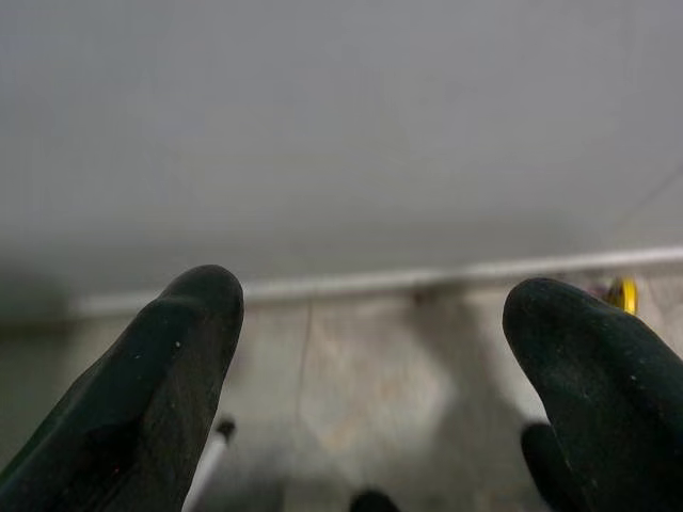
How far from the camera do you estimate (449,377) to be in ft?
2.214

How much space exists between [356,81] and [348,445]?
549 millimetres

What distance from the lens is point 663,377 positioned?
62mm

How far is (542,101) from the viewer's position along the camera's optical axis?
0.301 m

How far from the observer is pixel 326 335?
0.697 meters

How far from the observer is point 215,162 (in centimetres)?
33.4

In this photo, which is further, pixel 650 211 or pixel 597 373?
pixel 650 211

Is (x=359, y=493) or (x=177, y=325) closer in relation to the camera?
(x=177, y=325)

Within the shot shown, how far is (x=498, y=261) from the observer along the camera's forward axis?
2.059 ft

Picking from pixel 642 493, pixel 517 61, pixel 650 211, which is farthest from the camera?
pixel 650 211

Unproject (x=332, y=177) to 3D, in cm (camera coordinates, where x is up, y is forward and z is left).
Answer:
(6.5, 37.0, 1.2)

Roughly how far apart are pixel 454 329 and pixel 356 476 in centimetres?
26.6

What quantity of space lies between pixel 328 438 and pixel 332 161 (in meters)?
0.467

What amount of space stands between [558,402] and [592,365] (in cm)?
1.5

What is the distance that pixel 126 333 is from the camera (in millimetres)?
70

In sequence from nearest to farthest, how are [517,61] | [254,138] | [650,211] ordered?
[517,61] → [254,138] → [650,211]

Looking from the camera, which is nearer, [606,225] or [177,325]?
[177,325]

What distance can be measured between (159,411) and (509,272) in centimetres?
64.8

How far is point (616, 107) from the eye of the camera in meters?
0.314

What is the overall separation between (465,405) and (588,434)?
0.637 metres

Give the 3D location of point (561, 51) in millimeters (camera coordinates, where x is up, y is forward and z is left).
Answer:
(121, 258, -128)

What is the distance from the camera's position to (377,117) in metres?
0.300

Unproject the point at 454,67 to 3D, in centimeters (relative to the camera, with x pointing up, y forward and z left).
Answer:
(11.3, 26.3, -6.5)
